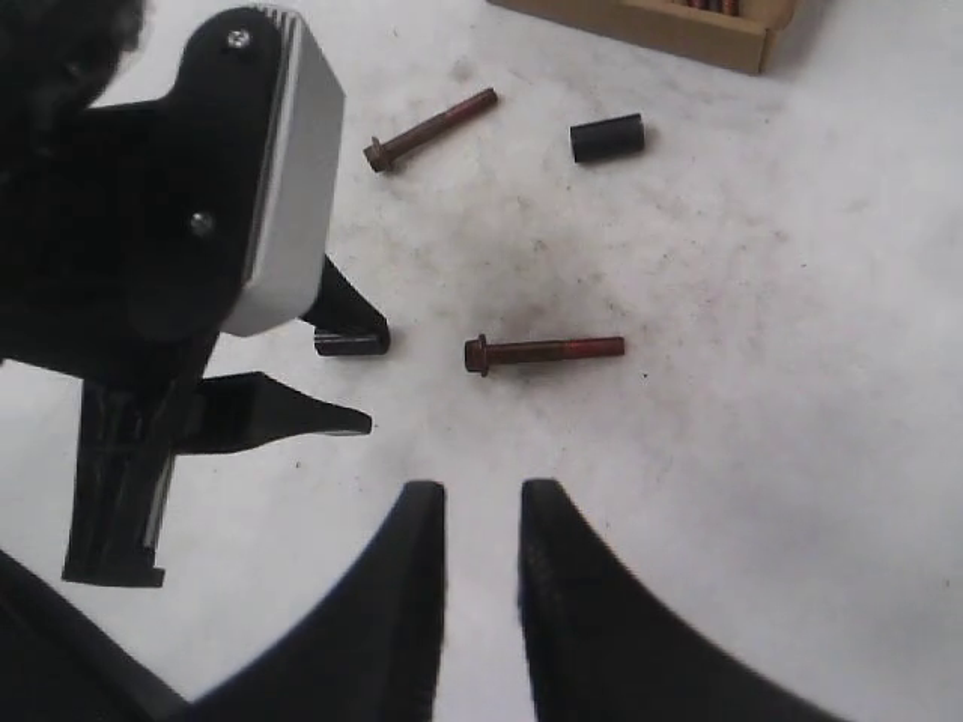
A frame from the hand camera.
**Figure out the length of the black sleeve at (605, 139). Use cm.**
3.4 centimetres, roughly.

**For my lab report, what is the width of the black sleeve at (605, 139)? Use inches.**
Around 0.7 inches across.

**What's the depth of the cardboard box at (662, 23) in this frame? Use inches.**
13.2 inches from the camera.

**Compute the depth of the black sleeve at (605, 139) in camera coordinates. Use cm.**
Depth: 34.6 centimetres.

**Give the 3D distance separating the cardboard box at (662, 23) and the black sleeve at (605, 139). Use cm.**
That's roughly 5.6 centimetres.

